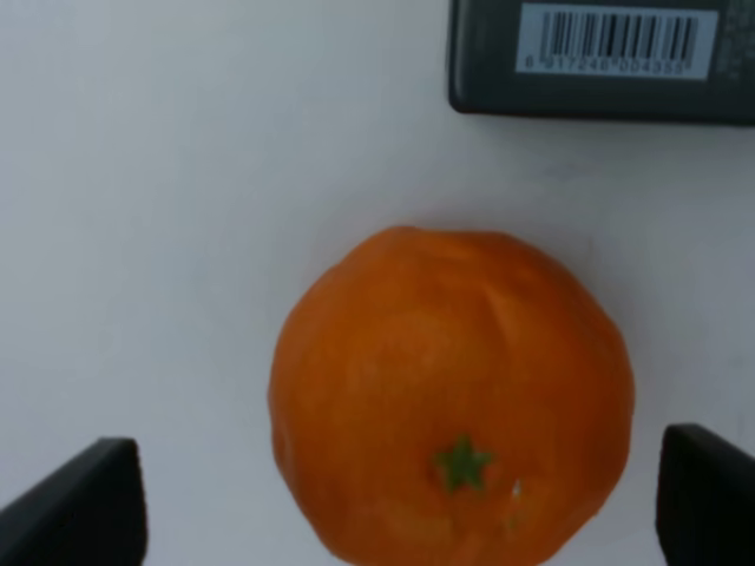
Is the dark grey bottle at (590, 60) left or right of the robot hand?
right
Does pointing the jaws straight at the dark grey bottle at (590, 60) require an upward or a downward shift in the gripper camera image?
up
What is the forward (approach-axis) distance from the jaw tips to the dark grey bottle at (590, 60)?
5 cm
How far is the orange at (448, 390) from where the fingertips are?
2 cm
